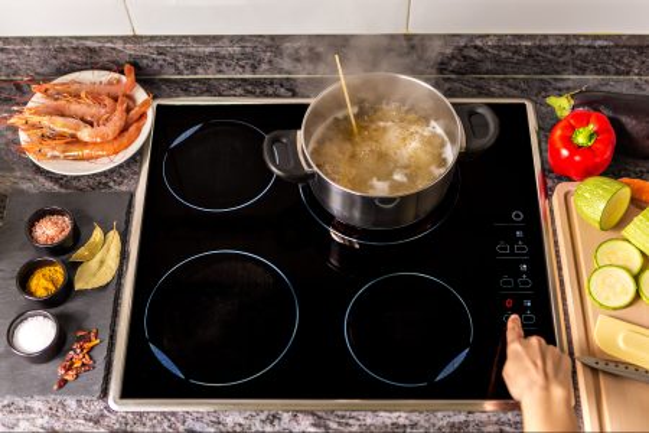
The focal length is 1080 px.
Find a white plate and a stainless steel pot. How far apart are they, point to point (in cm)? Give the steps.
White plate: pixel (103, 160), depth ≈ 155.1 cm
Stainless steel pot: pixel (377, 93), depth ≈ 153.0 cm
Offset across the image ≈ 40.2 cm
Depth offset = 155.1 − 153.0 = 2.1 cm
Straight-line distance = √(offset across the image² + depth offset²) = √(40.2² + 2.1²) = 40.3 cm
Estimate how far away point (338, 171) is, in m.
1.492
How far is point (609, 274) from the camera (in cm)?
141.5
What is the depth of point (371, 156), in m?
1.508
